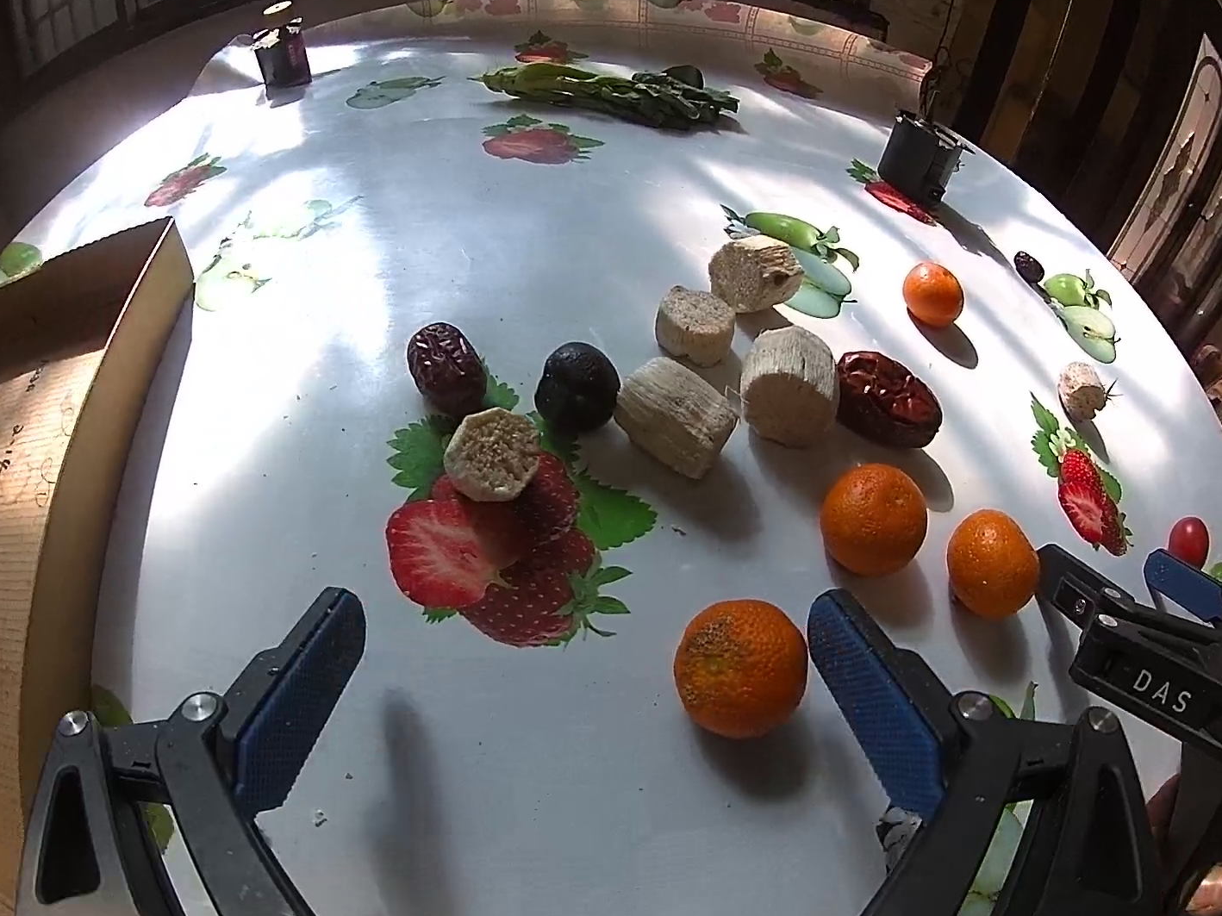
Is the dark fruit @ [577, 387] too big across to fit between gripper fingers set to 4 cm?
No
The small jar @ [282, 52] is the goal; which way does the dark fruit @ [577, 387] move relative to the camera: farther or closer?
Farther
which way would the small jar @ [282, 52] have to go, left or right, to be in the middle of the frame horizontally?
Right
